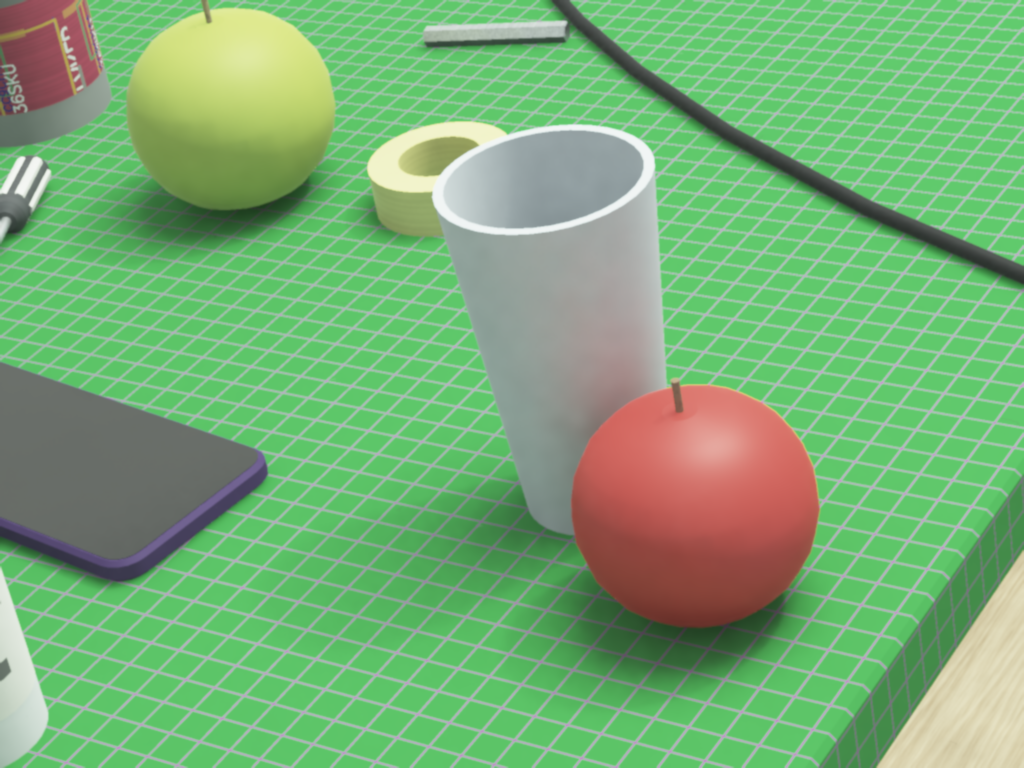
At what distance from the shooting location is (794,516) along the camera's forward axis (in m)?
0.740

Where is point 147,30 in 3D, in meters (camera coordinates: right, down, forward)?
(-0.165, -0.160, 1.205)

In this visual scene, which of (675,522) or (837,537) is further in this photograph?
(837,537)

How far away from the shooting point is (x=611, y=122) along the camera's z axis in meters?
1.051

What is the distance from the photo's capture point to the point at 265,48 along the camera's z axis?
1.001m

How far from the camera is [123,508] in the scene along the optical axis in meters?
0.858

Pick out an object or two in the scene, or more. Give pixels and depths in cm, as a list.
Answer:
- cup [558, 290]: 76.1 cm

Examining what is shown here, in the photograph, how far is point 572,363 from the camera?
0.777 meters

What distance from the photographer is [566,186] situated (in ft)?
2.656

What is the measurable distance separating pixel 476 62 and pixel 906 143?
20.8 cm

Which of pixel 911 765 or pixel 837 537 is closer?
pixel 837 537

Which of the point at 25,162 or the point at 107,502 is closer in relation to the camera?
the point at 107,502

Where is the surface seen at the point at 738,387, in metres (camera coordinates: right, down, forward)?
(0.074, 0.001, 0.874)

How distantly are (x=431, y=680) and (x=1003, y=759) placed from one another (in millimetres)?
1171

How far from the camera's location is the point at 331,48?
3.790ft

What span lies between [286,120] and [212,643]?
0.266 m

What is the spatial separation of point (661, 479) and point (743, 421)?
0.100 ft

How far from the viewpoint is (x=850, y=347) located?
0.883 metres
